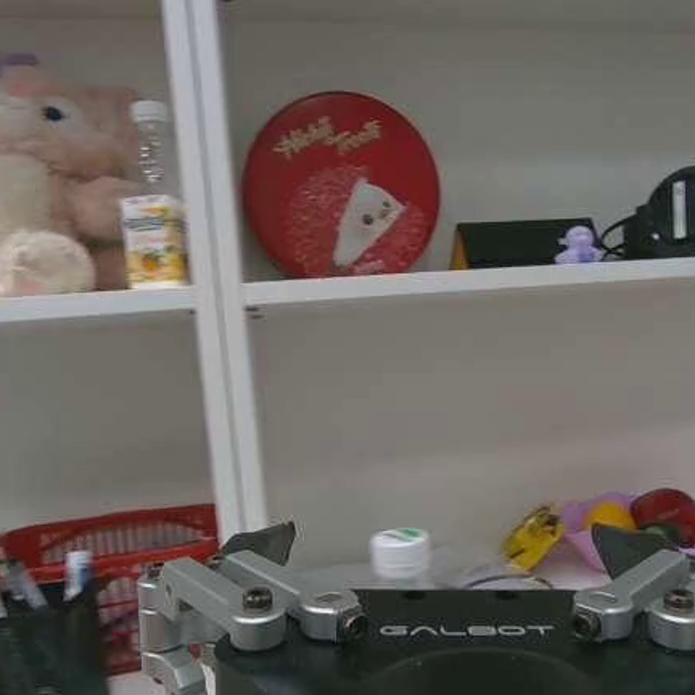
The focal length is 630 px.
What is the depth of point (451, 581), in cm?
66.1
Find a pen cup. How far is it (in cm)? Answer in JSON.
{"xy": [24, 679], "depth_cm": 46.3}
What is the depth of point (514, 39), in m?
0.782
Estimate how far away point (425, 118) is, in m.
0.767
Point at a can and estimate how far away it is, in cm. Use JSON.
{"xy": [401, 555], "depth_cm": 34.6}
